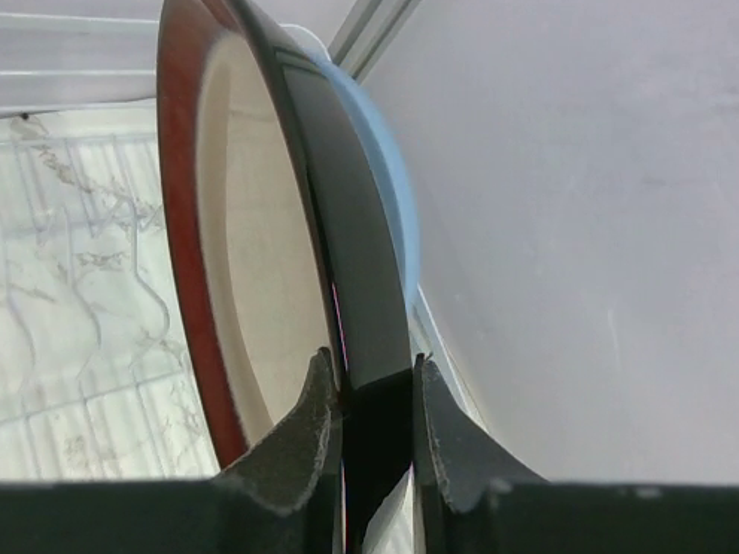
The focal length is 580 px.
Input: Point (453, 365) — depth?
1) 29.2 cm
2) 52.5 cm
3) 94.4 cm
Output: 2) 52.5 cm
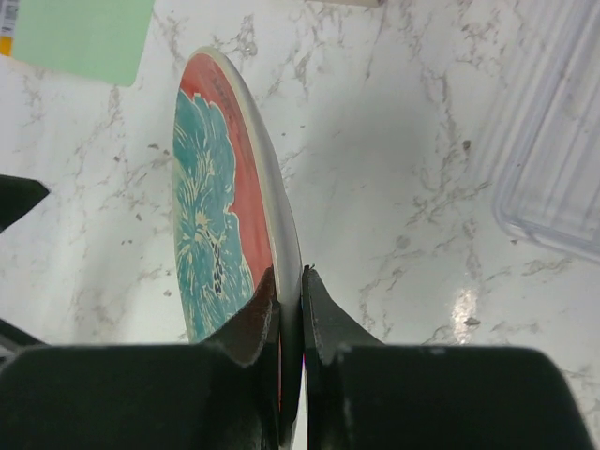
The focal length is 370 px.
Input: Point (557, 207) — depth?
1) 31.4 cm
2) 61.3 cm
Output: 1) 31.4 cm
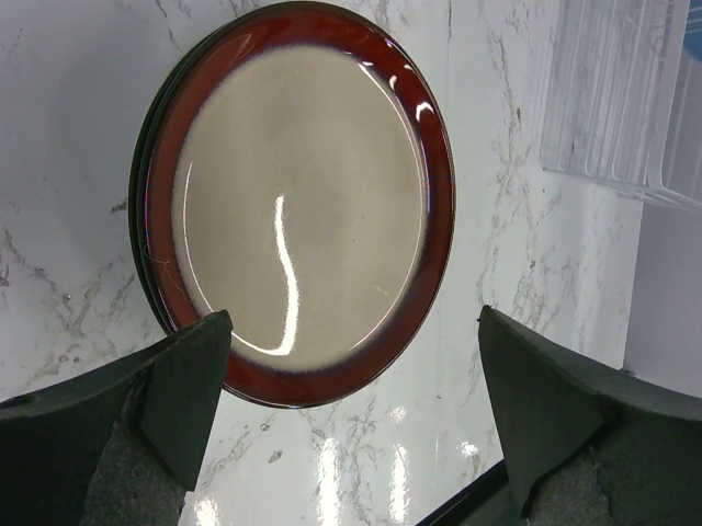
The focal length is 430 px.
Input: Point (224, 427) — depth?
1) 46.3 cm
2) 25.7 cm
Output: 2) 25.7 cm
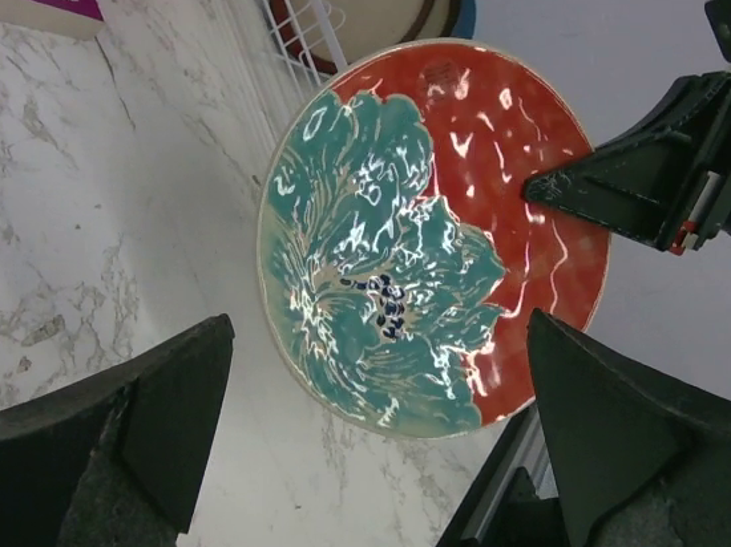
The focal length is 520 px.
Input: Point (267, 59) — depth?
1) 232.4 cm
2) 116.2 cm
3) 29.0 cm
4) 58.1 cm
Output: 4) 58.1 cm
